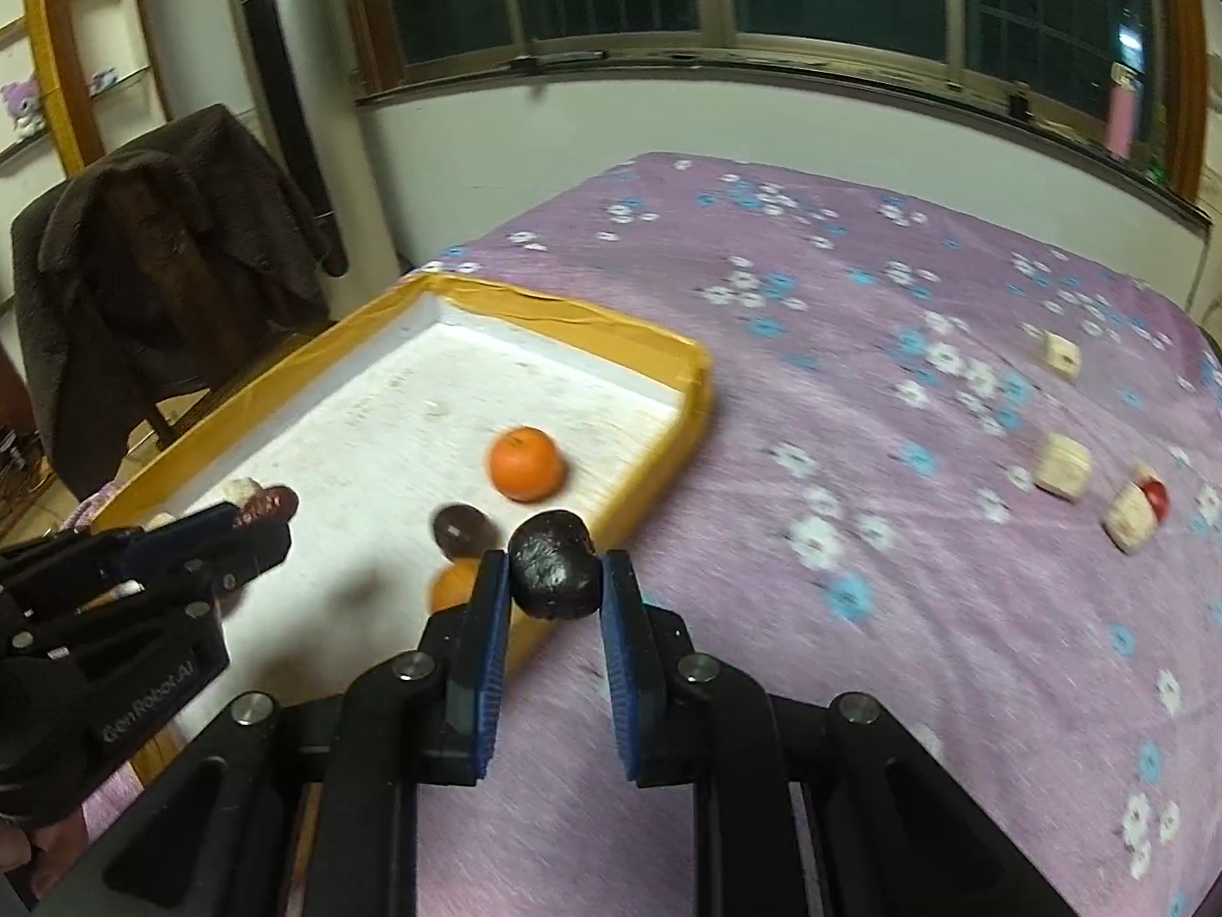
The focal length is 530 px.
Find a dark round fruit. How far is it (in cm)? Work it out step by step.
Pixel: (553, 564)
Edges: (509, 565), (601, 565)
Apparent size = 601 - 509 = 92 px
Real size ≈ 1.9 cm
Distance from the camera = focal length × real size / apparent size = 530 × 1.9 / 92 = 10.9 cm
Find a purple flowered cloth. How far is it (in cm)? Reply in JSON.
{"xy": [904, 555], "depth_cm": 18.8}
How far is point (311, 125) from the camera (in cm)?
137.2
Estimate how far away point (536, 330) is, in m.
0.318
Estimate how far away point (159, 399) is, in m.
0.769
